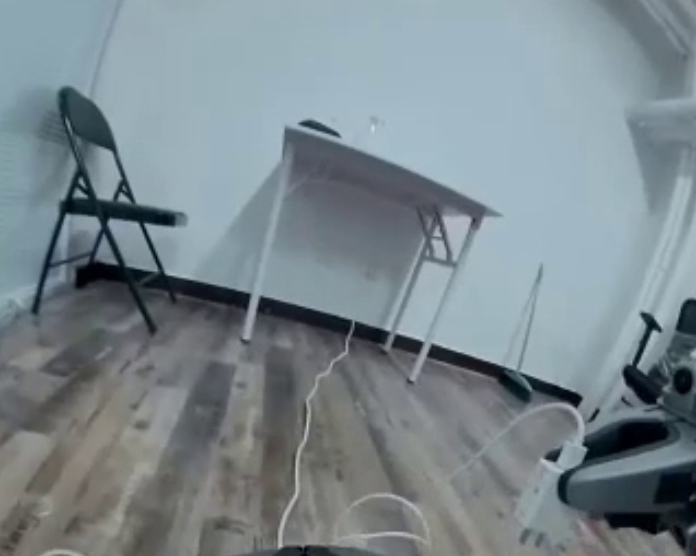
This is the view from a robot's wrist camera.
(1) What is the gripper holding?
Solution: A white plug-like object with a cable
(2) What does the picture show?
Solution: A room with a white folding table, a dark folding chair and a white cable on the wood-look floor, with a robot gripper at the lower right.
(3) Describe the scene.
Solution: A tilted view of a room with white walls and a wood-look floor shows a white folding table with a dark item and a clear item on top. A dark folding chair stands to the left, and a long-handled tool leans against the wall to the right. A white cable runs across the floor, and a gripper at the lower right holds a white plug-like object with a cable.
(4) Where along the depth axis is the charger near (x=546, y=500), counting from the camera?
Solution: 15.7 centimeters, roughly.
